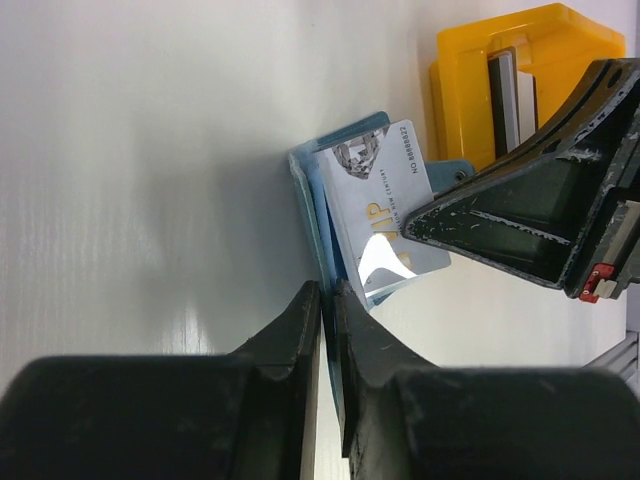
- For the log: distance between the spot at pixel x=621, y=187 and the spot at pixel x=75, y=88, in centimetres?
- About 21.4 centimetres.
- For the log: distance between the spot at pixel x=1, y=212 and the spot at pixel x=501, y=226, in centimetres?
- About 20.0 centimetres.
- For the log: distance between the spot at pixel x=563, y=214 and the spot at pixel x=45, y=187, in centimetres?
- About 21.0 centimetres.
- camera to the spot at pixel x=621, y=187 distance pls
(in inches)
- About 6.3 inches.
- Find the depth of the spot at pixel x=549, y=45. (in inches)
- About 11.0 inches.
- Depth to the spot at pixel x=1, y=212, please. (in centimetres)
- About 12.2 centimetres.
